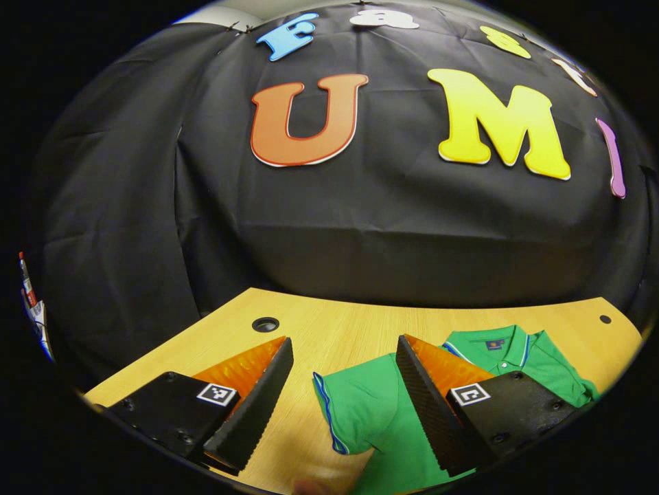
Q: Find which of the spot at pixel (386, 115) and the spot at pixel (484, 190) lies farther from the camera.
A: The spot at pixel (386, 115).
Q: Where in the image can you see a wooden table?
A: (336, 331)
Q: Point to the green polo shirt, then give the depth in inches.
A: (377, 412), 6.7 in
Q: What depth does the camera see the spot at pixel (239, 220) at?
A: 19.2 in.
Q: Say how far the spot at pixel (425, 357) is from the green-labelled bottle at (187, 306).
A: I don't see any green-labelled bottle in this image.
